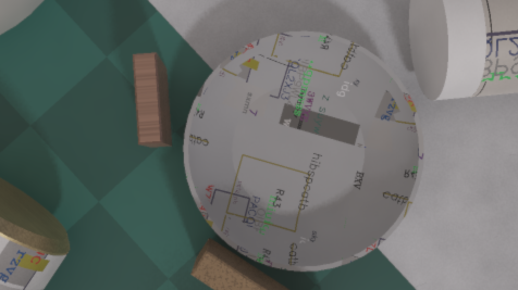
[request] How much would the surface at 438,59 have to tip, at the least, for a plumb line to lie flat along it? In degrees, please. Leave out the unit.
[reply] 0
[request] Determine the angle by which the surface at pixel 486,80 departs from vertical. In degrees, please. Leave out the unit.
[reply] 34
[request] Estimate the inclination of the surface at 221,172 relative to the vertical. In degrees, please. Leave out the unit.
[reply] 47
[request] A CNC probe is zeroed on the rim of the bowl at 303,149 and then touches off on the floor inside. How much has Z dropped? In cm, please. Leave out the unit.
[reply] 2.3
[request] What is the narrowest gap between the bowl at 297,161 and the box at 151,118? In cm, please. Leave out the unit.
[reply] 0.7
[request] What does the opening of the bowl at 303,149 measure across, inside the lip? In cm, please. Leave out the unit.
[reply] 9.9
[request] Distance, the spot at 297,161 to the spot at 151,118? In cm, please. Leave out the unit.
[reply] 8.0
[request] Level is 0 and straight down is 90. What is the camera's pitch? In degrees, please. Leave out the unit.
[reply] 87
